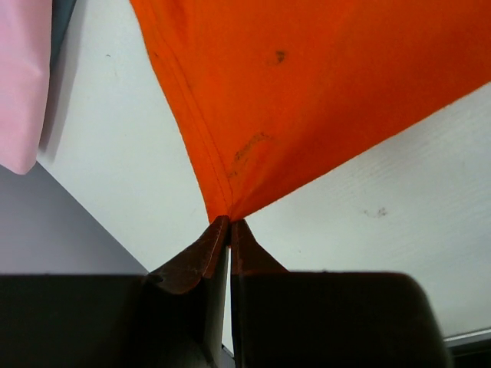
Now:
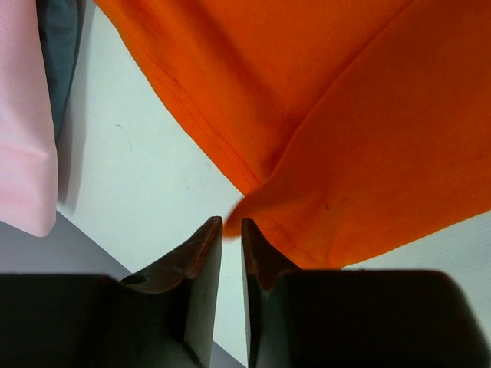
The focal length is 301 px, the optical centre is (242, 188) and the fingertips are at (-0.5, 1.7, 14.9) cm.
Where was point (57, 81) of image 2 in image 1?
[60, 5]
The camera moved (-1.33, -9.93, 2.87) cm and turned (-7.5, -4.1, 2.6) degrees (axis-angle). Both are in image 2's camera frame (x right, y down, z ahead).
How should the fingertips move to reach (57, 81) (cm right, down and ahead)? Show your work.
Match in image 1: (60, 5)
Lens distortion: small
Corrected for the turn = (60, 5) rotated by (7.5, 4.1, -2.6) degrees = (64, -36)
Disparity in y = -36 - 81 = -117 px
Pixels from centre = -36 - 188 = -224 px
Depth = (focal length * move down - pixels from centre * move ahead) / disparity = (301 * (-9.93) - (-224) * 2.87) / (-117) = (-2988.93 - (-642.88)) / (-117) = -2346.05 / (-117) = 20.1 cm
Right of the camera ~ -12.6 cm
Down from the camera ~ -7.3 cm
From the fingertips = (right, down, depth) - fingertips = (-12.6, -7.3, 20.1) - (-0.5, 1.7, 14.9) = (-12.1, -9.0, 5.2) cm
Between the fingers? no
